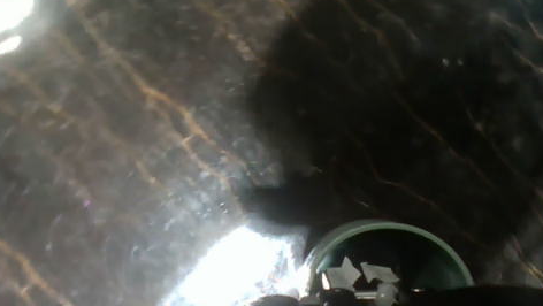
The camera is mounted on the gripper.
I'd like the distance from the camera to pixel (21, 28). Roughly 366 millimeters.
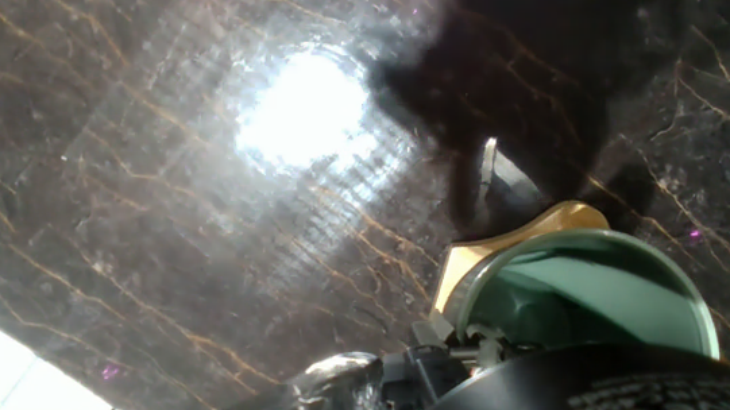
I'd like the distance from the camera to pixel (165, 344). Roughly 451 millimeters.
